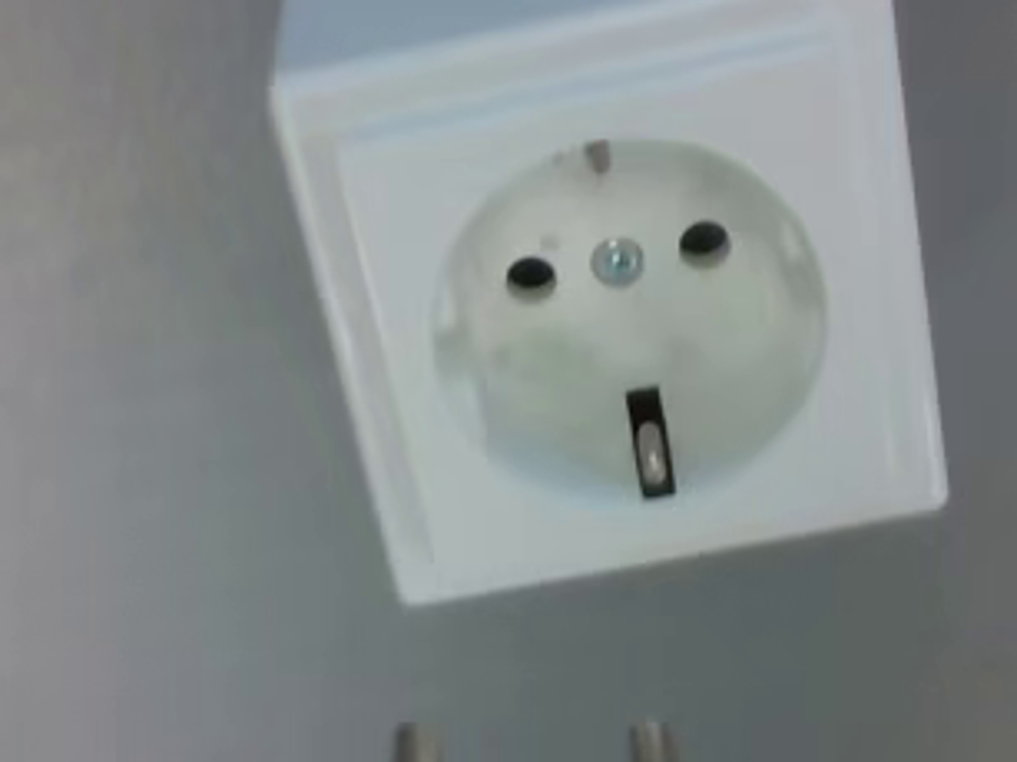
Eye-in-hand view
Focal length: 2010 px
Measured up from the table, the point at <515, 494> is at 52 mm.
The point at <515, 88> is 49 mm above the table.
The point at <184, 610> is 0 mm above the table.
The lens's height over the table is 238 mm.
